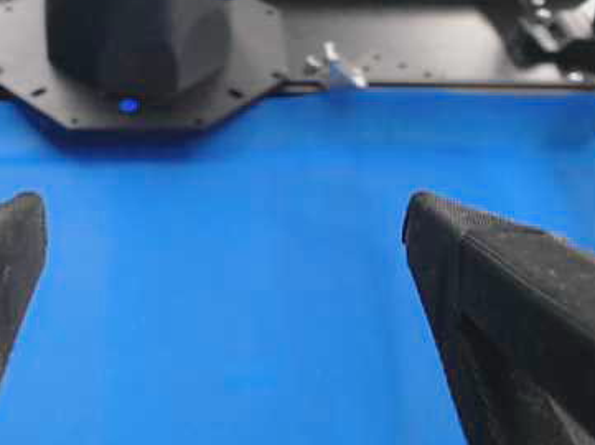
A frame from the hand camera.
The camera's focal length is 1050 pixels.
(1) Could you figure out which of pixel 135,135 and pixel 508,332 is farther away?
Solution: pixel 135,135
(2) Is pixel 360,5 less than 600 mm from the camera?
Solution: no
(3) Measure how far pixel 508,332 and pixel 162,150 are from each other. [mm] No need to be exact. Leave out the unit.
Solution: 559
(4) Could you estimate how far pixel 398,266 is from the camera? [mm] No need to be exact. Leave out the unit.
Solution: 618
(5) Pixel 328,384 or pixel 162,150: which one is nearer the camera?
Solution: pixel 328,384
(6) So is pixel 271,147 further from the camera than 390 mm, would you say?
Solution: yes
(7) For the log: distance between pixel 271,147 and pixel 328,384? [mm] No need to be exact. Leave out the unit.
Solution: 186
